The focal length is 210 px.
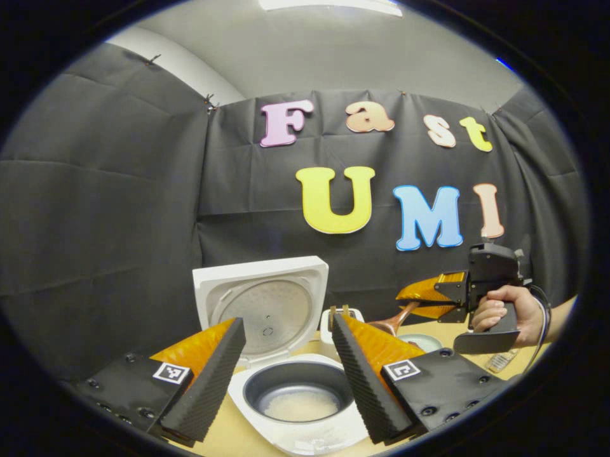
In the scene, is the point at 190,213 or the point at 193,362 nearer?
the point at 193,362

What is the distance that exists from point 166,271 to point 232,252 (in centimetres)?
33.4

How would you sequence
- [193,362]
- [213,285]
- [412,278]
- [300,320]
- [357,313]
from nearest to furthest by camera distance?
1. [193,362]
2. [213,285]
3. [300,320]
4. [357,313]
5. [412,278]

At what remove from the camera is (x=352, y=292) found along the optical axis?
845 mm

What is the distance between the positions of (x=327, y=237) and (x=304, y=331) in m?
0.53

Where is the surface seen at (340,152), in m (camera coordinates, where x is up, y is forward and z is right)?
(0.427, 0.926, 0.181)

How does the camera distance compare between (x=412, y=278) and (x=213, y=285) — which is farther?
(x=412, y=278)

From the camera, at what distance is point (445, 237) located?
78.9cm

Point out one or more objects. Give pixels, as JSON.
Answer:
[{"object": "ceiling light panel", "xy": [331, 5]}]

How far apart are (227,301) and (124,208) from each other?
0.62 meters

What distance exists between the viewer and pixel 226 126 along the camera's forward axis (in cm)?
98.4

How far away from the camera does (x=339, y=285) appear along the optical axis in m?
0.85

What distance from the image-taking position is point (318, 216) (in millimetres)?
897

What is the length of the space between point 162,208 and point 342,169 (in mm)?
840

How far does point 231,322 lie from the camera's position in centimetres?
12.8

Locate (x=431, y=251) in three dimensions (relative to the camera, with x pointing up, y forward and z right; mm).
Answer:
(-113, 804, 588)

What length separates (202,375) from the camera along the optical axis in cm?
6.0

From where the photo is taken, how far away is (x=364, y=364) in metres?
0.07
